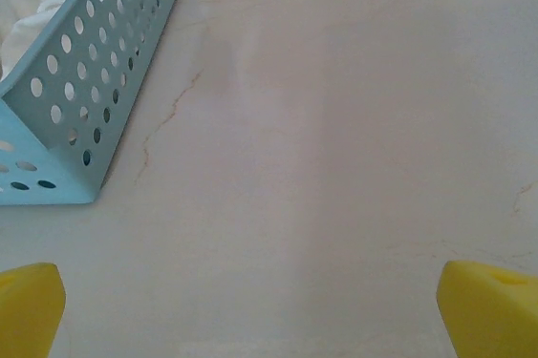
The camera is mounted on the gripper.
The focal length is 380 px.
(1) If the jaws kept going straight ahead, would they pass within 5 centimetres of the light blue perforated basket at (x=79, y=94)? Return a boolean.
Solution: False
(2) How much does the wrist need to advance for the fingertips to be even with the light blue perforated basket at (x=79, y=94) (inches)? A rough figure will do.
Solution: About 4 inches.
